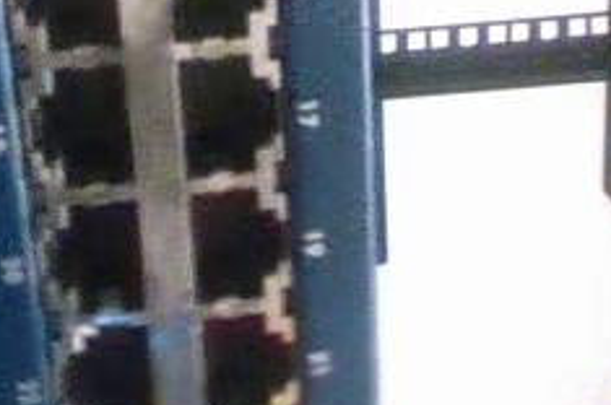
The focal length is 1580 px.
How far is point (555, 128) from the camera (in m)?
2.879
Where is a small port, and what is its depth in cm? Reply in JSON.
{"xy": [230, 115], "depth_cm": 16.1}
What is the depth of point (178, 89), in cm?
15.8
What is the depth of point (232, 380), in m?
0.172
